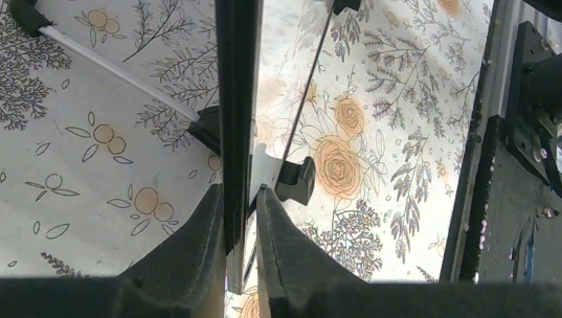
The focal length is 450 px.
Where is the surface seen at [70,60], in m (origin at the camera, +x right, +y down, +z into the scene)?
(-0.098, -0.046, 0.202)

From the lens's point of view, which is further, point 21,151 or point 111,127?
point 111,127

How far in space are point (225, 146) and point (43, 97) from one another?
138 millimetres

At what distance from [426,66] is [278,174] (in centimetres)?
22.2

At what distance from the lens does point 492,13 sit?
1.632ft

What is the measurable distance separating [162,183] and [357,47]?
19.2 cm

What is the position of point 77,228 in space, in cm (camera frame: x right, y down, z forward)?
(-8.5, 2.9, 18.4)

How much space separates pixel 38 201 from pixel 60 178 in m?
0.013

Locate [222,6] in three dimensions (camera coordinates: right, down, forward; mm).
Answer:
(-8, -21, 60)

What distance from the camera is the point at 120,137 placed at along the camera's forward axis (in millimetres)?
206

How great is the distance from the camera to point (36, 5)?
0.649 feet

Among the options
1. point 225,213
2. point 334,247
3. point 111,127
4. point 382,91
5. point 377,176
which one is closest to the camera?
point 225,213

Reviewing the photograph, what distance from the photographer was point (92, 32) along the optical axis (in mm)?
212

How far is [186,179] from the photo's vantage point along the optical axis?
221 mm

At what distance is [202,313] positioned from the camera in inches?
2.69

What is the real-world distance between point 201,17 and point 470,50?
296mm

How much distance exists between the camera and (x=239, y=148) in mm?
89

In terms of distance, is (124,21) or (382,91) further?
(382,91)

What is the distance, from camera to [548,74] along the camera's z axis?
45.3cm

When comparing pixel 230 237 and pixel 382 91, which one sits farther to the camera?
pixel 382 91

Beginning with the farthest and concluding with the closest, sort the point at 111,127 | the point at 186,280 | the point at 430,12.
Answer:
the point at 430,12 → the point at 111,127 → the point at 186,280

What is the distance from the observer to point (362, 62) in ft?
1.096

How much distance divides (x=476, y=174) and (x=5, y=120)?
34.6 cm
